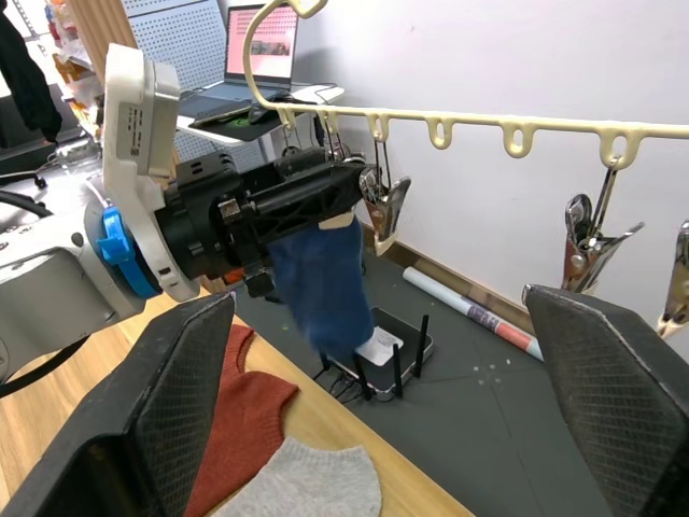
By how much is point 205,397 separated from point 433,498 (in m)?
0.275

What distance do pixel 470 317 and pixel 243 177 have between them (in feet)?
3.554

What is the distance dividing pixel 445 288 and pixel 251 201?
1129 mm

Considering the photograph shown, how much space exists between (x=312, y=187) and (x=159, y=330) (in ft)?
0.447

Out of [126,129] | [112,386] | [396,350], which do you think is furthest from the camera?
[396,350]

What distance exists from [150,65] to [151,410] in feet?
0.485

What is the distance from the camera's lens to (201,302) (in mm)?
92

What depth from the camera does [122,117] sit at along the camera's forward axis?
158 millimetres

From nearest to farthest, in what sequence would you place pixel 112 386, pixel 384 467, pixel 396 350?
pixel 112 386 < pixel 384 467 < pixel 396 350

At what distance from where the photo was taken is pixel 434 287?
127.5 cm

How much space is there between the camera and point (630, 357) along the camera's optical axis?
0.068 metres

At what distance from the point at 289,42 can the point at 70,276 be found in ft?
3.531

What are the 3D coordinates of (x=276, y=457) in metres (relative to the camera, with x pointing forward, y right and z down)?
(0.345, -0.057, 0.168)

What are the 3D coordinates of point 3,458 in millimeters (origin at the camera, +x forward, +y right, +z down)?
(383, -315, 188)

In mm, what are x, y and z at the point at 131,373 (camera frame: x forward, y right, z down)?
(66, -34, 19)

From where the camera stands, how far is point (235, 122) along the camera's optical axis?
1.043m

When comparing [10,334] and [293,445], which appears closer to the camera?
[10,334]

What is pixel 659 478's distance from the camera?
6.2cm

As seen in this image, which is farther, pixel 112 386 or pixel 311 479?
pixel 311 479

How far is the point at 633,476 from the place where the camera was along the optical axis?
0.067 metres

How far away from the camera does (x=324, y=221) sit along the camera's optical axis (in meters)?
0.219

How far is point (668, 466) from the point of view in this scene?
60 millimetres
